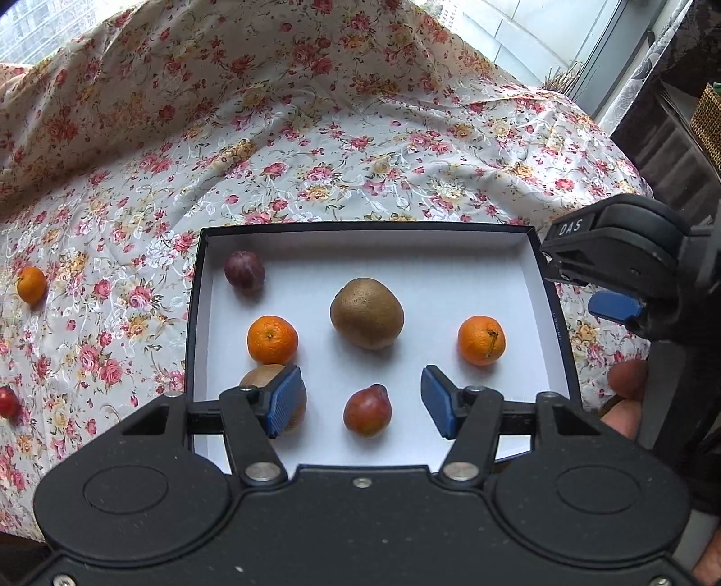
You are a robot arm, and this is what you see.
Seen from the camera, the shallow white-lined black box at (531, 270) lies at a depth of 31.3 centimetres.
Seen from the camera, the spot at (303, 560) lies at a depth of 3.9 centimetres.
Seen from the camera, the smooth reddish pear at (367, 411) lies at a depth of 23.3 centimetres.
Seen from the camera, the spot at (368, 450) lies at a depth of 24.6 centimetres.
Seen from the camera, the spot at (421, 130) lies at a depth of 41.4 centimetres.
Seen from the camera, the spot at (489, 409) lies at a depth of 8.6 centimetres.
